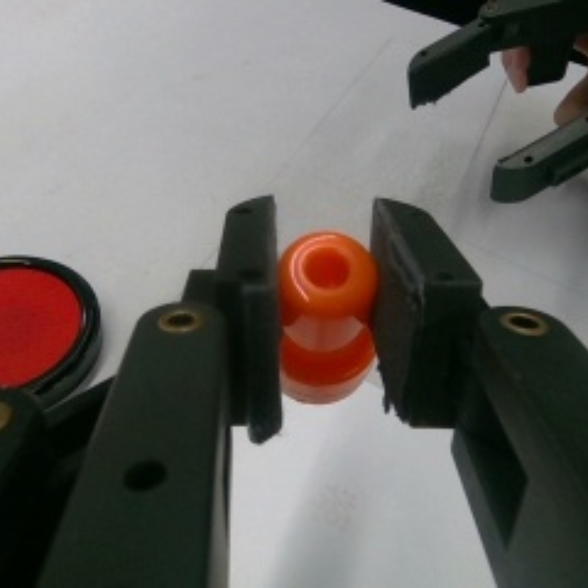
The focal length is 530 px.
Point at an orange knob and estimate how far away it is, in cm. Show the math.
Pixel: (327, 268)
Edge pixels: (328, 233), (328, 403)
Size in pixels = 403 - 233 = 170 px
True size ≈ 3.7 cm
Depth = focal length * true size / size in pixels = 530 * 3.7 / 170 = 11.5 cm
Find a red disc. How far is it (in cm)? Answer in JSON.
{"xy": [3, 324], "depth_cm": 19.8}
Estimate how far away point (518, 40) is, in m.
0.231
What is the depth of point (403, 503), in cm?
18.9
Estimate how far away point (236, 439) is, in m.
0.196
